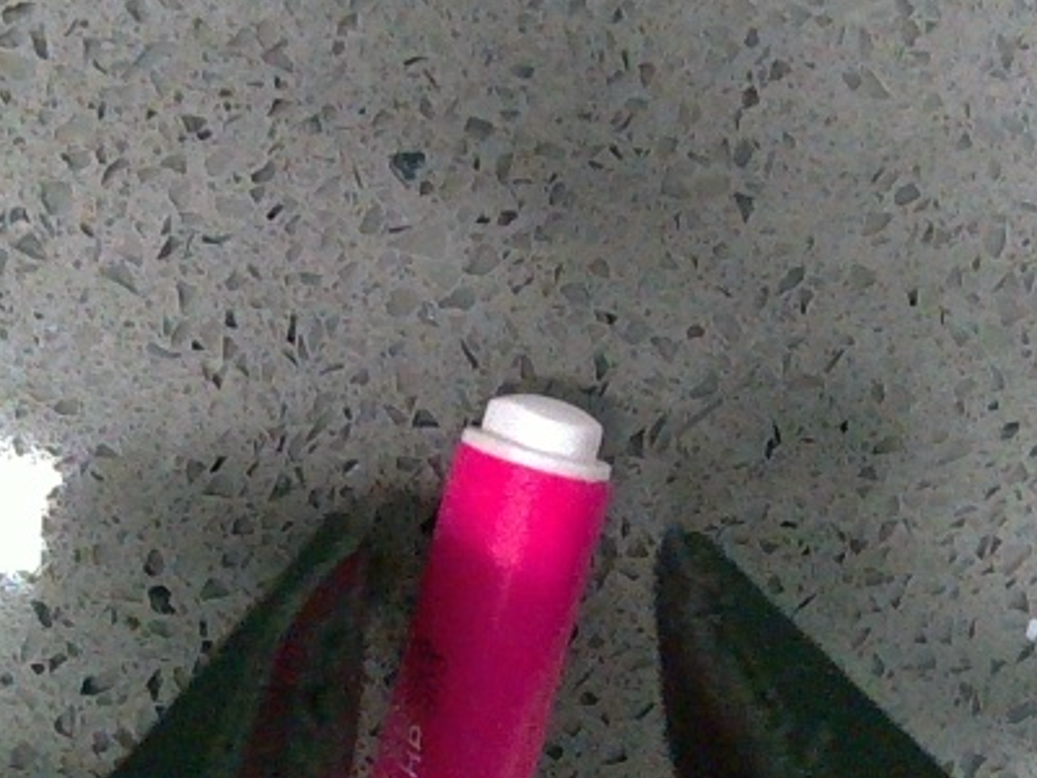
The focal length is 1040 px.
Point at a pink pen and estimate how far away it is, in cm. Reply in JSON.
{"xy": [524, 499], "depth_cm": 8.9}
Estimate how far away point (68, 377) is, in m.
0.092
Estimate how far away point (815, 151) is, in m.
0.105
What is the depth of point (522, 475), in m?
0.089
